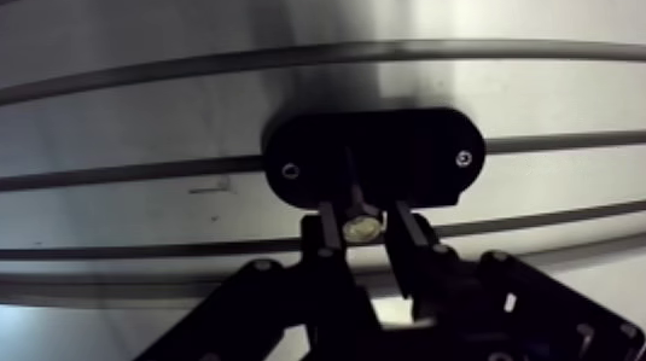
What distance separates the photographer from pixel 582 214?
254 millimetres

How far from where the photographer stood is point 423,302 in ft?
0.448

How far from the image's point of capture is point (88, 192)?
0.717 ft

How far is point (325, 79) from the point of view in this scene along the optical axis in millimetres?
199

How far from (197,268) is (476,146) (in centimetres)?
16.1

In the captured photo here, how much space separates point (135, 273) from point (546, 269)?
0.804 feet

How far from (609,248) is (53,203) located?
339 millimetres

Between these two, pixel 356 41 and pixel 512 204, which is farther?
pixel 512 204

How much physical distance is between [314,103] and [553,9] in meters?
0.122

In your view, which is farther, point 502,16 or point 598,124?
point 598,124

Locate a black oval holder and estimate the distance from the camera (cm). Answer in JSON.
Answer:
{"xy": [425, 151], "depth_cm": 20.8}

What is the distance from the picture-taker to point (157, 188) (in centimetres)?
22.1

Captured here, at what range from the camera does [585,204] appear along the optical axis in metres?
0.245

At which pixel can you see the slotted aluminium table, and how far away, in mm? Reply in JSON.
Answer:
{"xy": [134, 100], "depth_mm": 196}

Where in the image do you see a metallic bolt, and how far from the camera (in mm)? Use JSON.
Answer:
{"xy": [358, 227], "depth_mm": 179}

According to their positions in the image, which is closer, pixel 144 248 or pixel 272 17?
pixel 272 17

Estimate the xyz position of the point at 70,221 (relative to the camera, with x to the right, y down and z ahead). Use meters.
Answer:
(-0.138, 0.023, 0.227)

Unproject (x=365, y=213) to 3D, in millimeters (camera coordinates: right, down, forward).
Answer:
(16, 12, 177)

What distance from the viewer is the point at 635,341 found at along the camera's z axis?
9.4cm

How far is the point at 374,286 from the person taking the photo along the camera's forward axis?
0.256 meters
